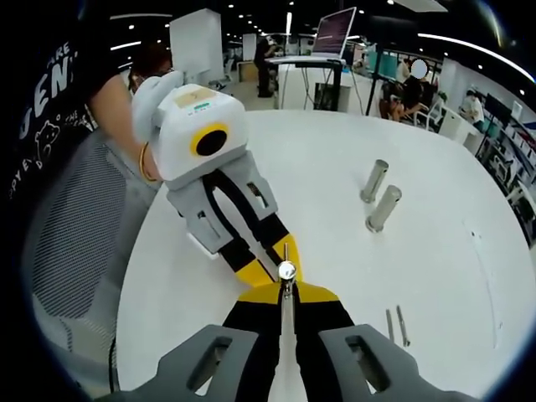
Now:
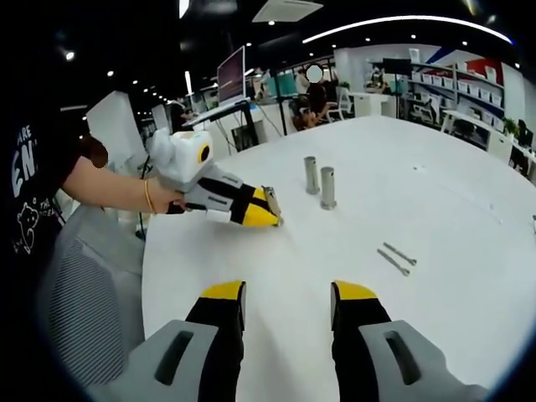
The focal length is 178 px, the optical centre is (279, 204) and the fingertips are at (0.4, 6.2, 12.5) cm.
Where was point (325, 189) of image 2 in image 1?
[381, 209]
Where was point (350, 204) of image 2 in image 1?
[394, 239]
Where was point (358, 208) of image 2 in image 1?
[400, 249]
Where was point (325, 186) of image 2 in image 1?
[383, 205]
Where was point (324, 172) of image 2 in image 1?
[390, 191]
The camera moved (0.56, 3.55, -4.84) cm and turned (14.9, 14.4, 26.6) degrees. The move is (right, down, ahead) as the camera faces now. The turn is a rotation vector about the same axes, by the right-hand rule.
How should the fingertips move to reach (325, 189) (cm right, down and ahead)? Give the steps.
Same point in image 1: (381, 209)
Lens distortion: too large to triangulate
Estimated depth ≈ 25.4 cm
Right of the camera = (x - centre x) × depth / focal length = (325 - 279) × 25.4 / 178 = 6.6 cm
Down from the camera = (y - centre y) × depth / focal length = (189 - 204) × 25.4 / 178 = -2.1 cm
From the fingertips = (right, down, depth) - fingertips = (6.6, -2.1, 25.4) - (0.4, 6.2, 12.5) = (6.2, -8.3, 12.9) cm
If I closed now, would that point be between the fingertips? no
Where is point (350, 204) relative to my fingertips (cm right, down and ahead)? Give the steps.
Same point in image 1: (394, 239)
Lens distortion: too large to triangulate
Estimated depth ≈ 26.8 cm
Right of the camera ≈ 11.3 cm
Down from the camera ≈ 0.0 cm
From the fingertips = (right, down, depth) - fingertips = (11.3, 0.0, 26.8) - (0.4, 6.2, 12.5) = (10.9, -6.2, 14.3) cm
If I closed now, would that point be between the fingertips? no
